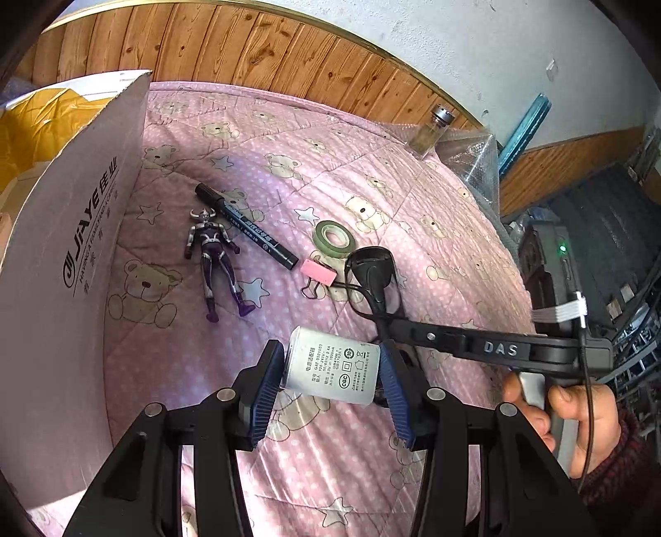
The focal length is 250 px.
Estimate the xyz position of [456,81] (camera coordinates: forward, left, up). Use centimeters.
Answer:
(52.6, -38.8, 61.0)

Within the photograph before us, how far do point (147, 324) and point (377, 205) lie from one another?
1.126 ft

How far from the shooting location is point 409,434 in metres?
0.062

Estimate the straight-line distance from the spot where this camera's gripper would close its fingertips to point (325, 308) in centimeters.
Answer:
9.7

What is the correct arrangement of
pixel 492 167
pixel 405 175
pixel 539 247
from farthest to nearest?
pixel 492 167
pixel 405 175
pixel 539 247

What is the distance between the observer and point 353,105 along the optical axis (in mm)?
554

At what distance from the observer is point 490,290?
0.408 metres

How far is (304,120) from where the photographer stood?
1.513ft

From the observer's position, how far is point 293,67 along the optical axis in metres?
0.418

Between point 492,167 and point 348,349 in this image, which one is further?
point 492,167

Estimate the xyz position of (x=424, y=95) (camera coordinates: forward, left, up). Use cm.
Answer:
(56.1, -27.7, 53.9)

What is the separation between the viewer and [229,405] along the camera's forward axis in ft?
0.221

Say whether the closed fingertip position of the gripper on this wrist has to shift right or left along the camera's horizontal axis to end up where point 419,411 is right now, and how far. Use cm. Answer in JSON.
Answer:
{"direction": "right", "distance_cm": 2.8}

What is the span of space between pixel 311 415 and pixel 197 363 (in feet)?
0.294

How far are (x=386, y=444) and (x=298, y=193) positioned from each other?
0.284 metres

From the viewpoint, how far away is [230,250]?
21.6 centimetres

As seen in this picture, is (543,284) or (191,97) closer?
(543,284)

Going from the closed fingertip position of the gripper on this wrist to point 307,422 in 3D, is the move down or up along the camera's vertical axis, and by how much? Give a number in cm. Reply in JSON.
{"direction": "down", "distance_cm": 6.8}

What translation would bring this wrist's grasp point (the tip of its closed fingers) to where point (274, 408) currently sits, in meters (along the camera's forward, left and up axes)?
(0.028, 0.039, -0.056)

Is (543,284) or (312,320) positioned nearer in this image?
(543,284)

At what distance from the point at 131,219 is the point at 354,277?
0.763ft

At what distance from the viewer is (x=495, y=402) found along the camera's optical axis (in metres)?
0.254

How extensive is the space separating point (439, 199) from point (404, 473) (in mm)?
555

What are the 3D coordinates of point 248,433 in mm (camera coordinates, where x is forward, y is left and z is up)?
(61, 24, -44)

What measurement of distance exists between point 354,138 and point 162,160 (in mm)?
423

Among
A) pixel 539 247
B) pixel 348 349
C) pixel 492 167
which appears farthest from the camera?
pixel 492 167

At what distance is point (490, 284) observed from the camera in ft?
1.377
